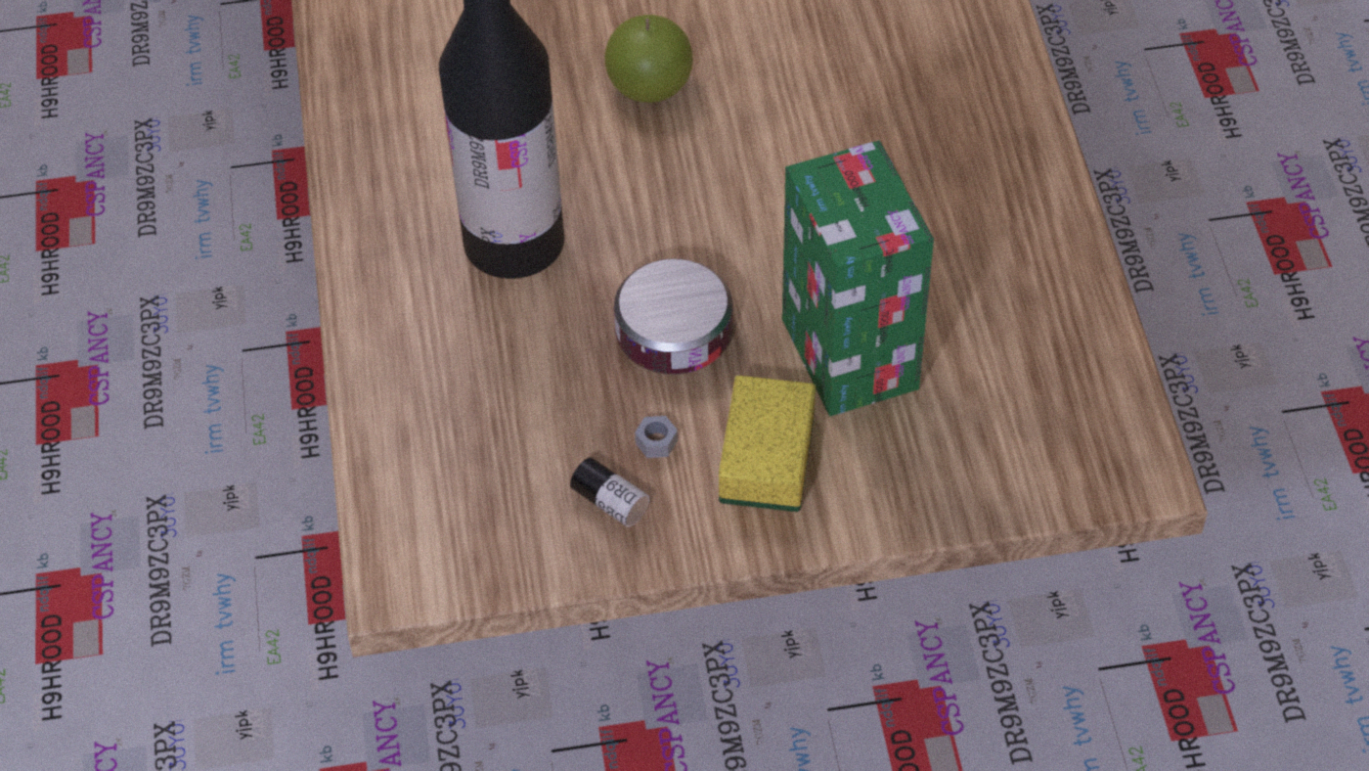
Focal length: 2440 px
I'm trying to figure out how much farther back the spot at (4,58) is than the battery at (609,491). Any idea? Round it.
1.2 m
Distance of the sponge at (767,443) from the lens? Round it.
1.7 m
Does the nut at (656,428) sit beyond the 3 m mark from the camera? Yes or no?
No
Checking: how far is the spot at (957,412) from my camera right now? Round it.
1.7 m
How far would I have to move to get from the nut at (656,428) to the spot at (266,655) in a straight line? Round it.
0.8 m
